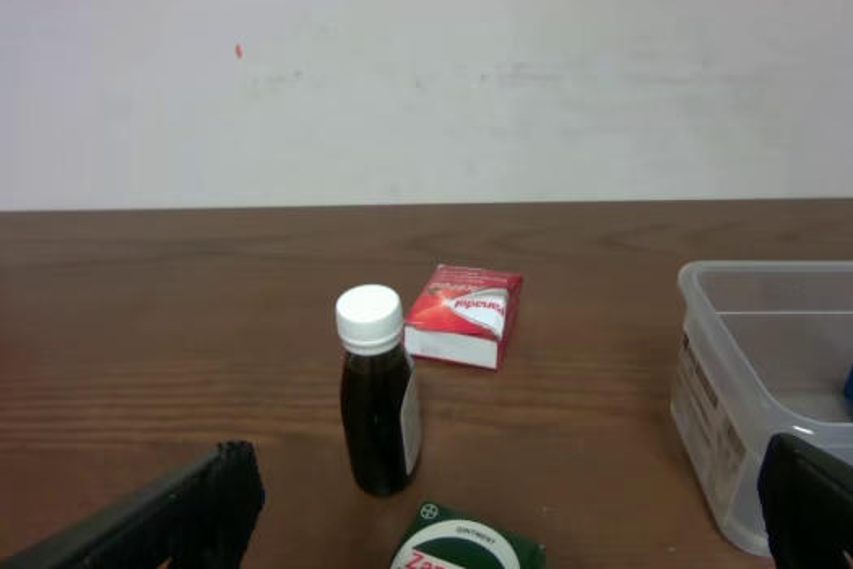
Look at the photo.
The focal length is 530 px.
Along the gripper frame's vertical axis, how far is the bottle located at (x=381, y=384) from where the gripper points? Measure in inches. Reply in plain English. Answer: The gripper's vertical error to the bottle located at (x=381, y=384), expressed in its own frame, is 3.2 in down.
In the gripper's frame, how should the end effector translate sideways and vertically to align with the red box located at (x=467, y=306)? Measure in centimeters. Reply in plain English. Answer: In the end effector's frame, pointing the fingers straight at the red box located at (x=467, y=306) calls for a shift of 2.3 cm to the left and 11.1 cm down.
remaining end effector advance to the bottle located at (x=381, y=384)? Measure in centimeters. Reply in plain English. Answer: Along the tool axis, the bottle located at (x=381, y=384) sits beyond the tool tip by 13.1 cm.
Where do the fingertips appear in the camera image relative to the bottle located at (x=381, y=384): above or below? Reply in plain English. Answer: The fingertips appear below the bottle located at (x=381, y=384) in the camera image.
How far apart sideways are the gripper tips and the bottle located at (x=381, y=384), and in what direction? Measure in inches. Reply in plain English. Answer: In the left-right direction, the bottle located at (x=381, y=384) is displaced from the claw by 2.2 in to the left.
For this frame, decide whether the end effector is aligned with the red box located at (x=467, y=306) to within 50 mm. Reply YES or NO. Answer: NO.
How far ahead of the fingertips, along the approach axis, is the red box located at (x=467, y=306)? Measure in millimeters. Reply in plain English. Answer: Along where the gripper points, the separation between its tips and the red box located at (x=467, y=306) is 257 mm.
